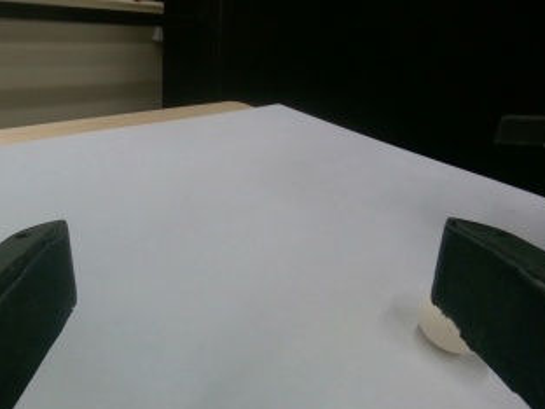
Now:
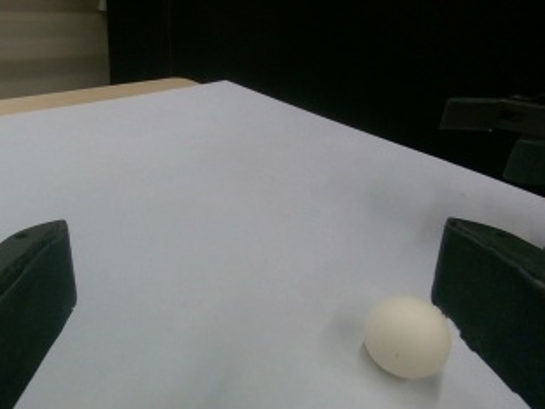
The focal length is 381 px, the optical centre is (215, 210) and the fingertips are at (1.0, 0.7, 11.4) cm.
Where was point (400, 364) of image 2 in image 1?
[453, 338]
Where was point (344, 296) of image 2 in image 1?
[399, 289]
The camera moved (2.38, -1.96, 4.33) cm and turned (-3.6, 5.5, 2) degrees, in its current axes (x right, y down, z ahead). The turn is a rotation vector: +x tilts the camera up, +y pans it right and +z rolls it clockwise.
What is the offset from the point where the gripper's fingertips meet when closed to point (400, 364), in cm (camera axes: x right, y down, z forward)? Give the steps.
Same point in image 1: (453, 338)
Lens distortion: small
Corrected for the turn = (453, 338) rotated by (3.6, -5.5, -2) degrees = (405, 299)
Shift in y = 299 - 364 = -65 px
Pixels from centre = 299 - 210 = 89 px
Depth = (focal length × move down - pixels from centre × move ahead) / shift = (381 × (-1.96) - 89 × 4.33) / (-65) = (-746.76 - 385.37) / (-65) = -1132.13 / (-65) = 17.4 cm
Right of the camera ≈ 8.6 cm
Down from the camera ≈ 7.1 cm
Offset = (right, down, depth) - fingertips = (8.6, 7.1, 17.4) - (1.0, 0.7, 11.4) = (7.6, 6.4, 6.0) cm
Between the fingers? no
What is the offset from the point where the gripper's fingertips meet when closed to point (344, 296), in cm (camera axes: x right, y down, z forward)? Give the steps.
Same point in image 1: (399, 289)
Lens distortion: small
Corrected for the turn = (399, 289) rotated by (3.6, -5.5, -2) degrees = (356, 256)
Shift in y = 256 - 296 = -40 px
Pixels from centre = 256 - 210 = 46 px
Depth = (focal length × move down - pixels from centre × move ahead) / shift = (381 × (-1.96) - 46 × 4.33) / (-40) = (-746.76 - 199.18) / (-40) = -945.94 / (-40) = 23.6 cm
Right of the camera = (x - centre x) × depth / focal length = (344 - 215) × 23.6 / 381 = 8.0 cm
Down from the camera = (y - centre y) × depth / focal length = (296 - 210) × 23.6 / 381 = 5.3 cm
Offset = (right, down, depth) - fingertips = (8.0, 5.3, 23.6) - (1.0, 0.7, 11.4) = (7.0, 4.6, 12.2) cm
Between the fingers? no
